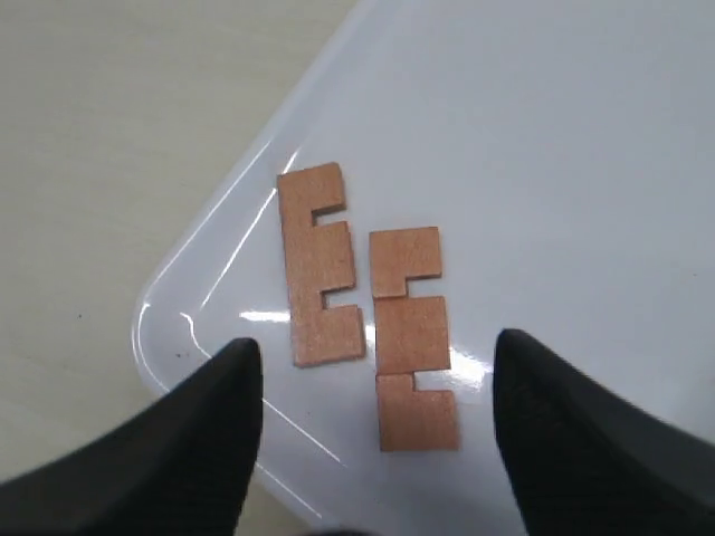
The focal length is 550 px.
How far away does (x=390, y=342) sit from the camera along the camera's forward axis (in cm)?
19.6

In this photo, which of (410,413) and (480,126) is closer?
(410,413)

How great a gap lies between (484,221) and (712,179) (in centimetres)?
8.0

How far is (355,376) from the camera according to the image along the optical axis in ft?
0.649

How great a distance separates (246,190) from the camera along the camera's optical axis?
227mm

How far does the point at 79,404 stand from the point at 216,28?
0.176 meters

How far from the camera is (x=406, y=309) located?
19.8 centimetres

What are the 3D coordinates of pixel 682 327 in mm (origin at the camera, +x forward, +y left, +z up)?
(184, -108, -27)

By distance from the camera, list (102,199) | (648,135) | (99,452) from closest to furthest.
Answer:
(99,452), (648,135), (102,199)

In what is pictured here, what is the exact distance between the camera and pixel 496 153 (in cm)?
21.5

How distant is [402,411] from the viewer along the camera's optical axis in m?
0.187

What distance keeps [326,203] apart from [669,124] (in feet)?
0.432

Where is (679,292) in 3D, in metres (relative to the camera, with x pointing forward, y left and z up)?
(0.188, -0.109, -0.016)

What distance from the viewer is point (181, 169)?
241 millimetres

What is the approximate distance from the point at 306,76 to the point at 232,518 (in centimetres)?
18.5

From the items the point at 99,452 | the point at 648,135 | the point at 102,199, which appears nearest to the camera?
the point at 99,452

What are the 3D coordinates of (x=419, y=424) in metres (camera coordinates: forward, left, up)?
(0.184, -0.021, -0.060)

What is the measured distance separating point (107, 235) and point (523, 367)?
19.6 centimetres

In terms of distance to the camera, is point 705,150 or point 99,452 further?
point 705,150

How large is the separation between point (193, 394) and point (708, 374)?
0.165 meters

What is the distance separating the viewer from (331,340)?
200 mm

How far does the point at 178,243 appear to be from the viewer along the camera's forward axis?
22.4 cm

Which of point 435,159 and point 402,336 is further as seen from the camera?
point 435,159
